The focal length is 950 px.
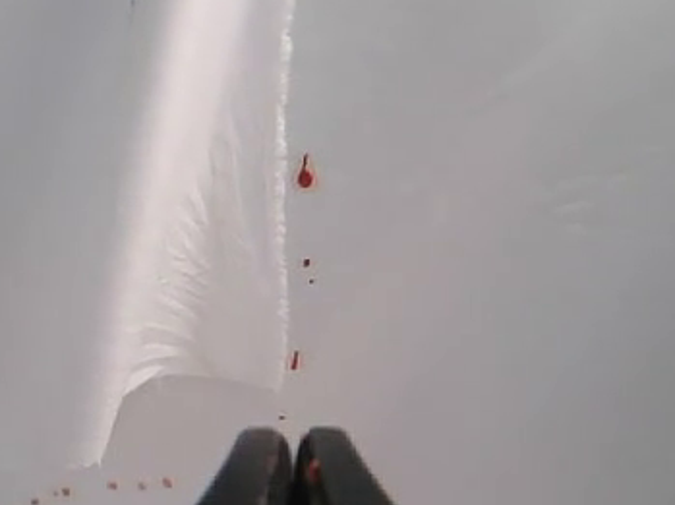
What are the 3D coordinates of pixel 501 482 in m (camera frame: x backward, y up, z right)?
(-0.671, -0.161, 0.114)

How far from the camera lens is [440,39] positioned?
61.0 cm

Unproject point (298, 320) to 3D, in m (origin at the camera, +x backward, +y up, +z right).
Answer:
(-0.661, -0.047, -0.027)

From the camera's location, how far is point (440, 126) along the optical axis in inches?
24.47

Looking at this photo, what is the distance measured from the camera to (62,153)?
23.69 inches

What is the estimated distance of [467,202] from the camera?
2.069 ft

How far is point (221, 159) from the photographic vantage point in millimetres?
631

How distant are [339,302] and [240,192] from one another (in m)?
0.10

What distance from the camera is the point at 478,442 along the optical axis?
2.187ft

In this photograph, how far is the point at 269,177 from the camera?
63.3 cm

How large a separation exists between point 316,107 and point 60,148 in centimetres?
16.7

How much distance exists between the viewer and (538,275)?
0.64m

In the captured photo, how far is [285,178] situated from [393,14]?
4.97 inches

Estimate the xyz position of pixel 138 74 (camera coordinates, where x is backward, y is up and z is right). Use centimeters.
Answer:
(-58.2, 10.9, -12.2)

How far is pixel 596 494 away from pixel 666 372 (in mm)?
98

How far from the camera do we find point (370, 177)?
63.4cm

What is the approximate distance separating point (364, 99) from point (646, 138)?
17.6cm

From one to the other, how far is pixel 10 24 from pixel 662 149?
0.41 m
